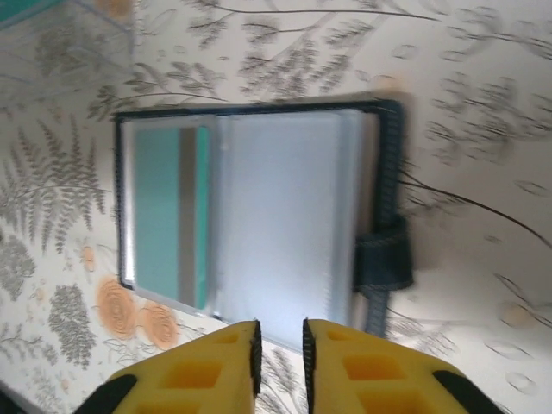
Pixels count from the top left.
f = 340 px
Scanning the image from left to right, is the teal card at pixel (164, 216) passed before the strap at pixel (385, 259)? Yes
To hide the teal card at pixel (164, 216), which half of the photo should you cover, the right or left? Left
